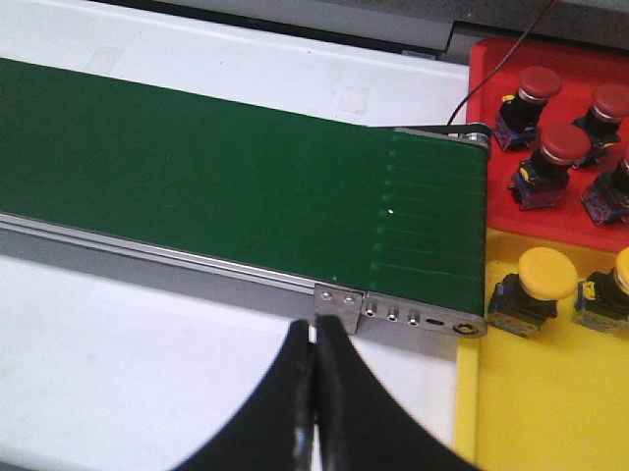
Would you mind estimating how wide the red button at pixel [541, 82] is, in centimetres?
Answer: Around 3.5 centimetres across.
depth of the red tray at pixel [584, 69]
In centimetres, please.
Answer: It's 51.9 centimetres away.
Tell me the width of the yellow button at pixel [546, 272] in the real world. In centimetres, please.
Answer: About 3.6 centimetres across.
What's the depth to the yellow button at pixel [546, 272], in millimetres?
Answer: Somewhere near 316 millimetres.
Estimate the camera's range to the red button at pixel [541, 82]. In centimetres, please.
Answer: Around 42.1 centimetres.
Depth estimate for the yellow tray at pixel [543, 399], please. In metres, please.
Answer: The camera is 0.346 metres from the yellow tray at pixel [543, 399].
